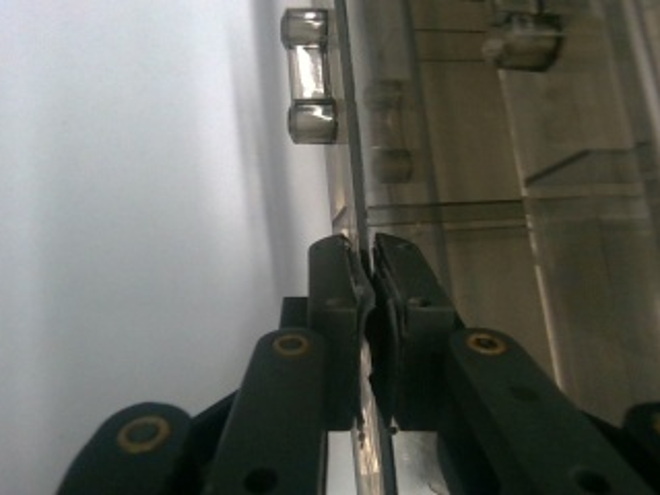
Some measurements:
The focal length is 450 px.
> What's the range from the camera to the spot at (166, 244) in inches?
6.0 inches.
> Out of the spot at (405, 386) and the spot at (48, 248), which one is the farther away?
The spot at (48, 248).
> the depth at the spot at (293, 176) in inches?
6.4 inches.
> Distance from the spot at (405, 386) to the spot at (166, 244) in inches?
4.1 inches.
